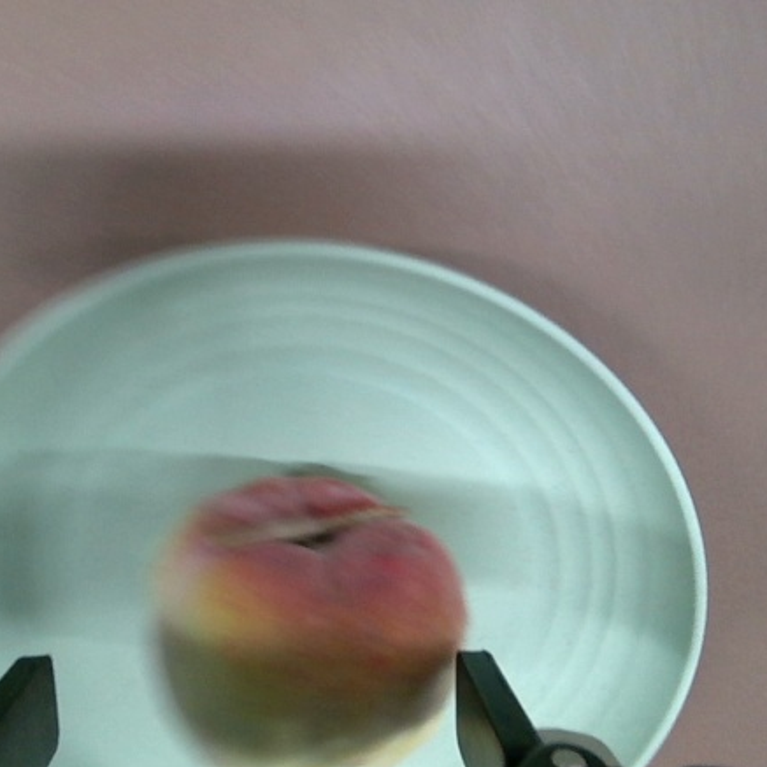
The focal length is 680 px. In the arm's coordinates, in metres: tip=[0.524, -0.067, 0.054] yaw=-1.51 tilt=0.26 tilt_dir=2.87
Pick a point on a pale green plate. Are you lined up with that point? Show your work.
Pale green plate: pixel (199, 364)
Going straight down, the gripper lands at: (258, 671)
Offset right in the picture ≈ -0.021 m
Offset up in the picture ≈ 0.062 m
Picture right, in the arm's axes = (cos(yaw), sin(yaw)) = (cos(-1.51), sin(-1.51)) = (0.061, -0.998)
Picture up, in the arm's axes = (-sin(yaw), cos(yaw)) = (0.998, 0.061)
Move = offset right · picture right + offset up · picture up = -0.021 · (0.061, -0.998) + 0.062 · (0.998, 0.061) = (0.061, 0.025) m
New position = tip + move = (0.524, -0.067) + (0.061, 0.025) = (0.585, -0.042) m
Length of the move = √(0.061² + 0.025²) = 0.066 m
Lined up (within 0.02 m)? 0.066 ≥ 0.02, so no
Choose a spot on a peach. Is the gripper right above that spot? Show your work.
Peach: pixel (311, 609)
Going straight down, the gripper lands at: (258, 671)
Offset right in the picture ≈ 0.013 m
Offset up in the picture ≈ 0.020 m
Picture right, in the arm's axes = (cos(yaw), sin(yaw)) = (cos(-1.51), sin(-1.51)) = (0.061, -0.998)
Picture up, in the arm's axes = (-sin(yaw), cos(yaw)) = (0.998, 0.061)
Move = offset right · picture right + offset up · picture up = 0.013 · (0.061, -0.998) + 0.020 · (0.998, 0.061) = (0.021, -0.012) m
New position = tip + move = (0.524, -0.067) + (0.021, -0.012) = (0.545, -0.079) m
Length of the move = √(0.021² + (-0.012)²) = 0.024 m
Lined up (within 0.02 m)? 0.024 ≥ 0.02, so no
